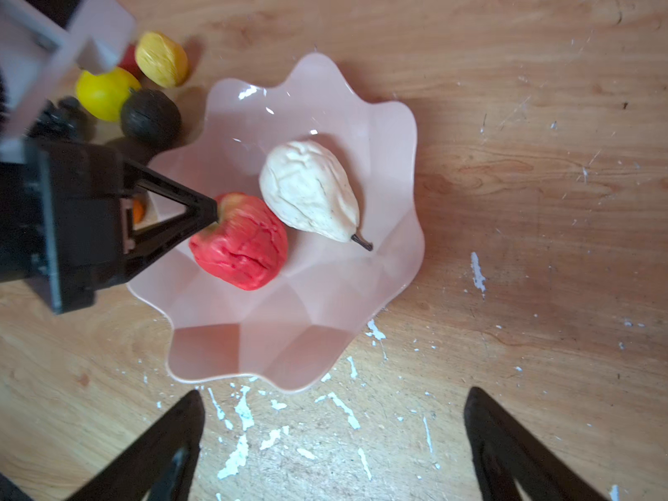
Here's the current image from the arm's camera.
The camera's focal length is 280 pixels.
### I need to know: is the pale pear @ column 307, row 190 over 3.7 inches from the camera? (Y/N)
Y

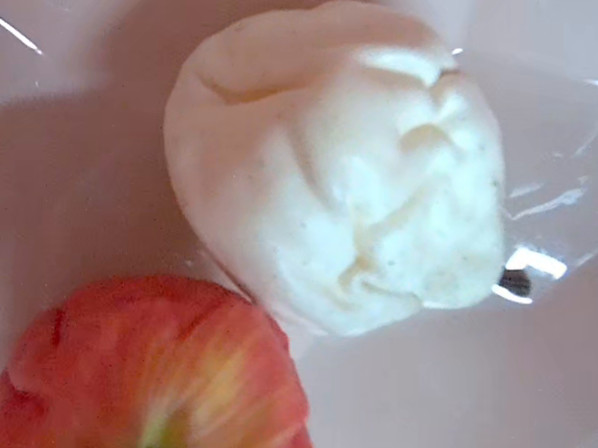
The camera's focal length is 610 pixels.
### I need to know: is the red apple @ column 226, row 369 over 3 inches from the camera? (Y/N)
Y

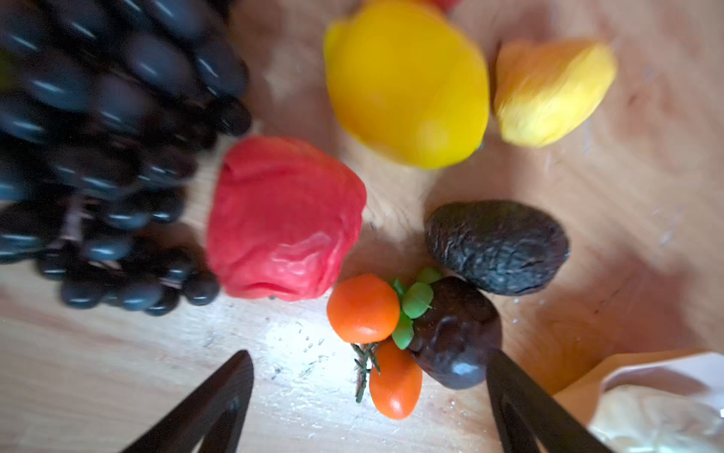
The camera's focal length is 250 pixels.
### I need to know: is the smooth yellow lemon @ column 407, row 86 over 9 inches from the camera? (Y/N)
N

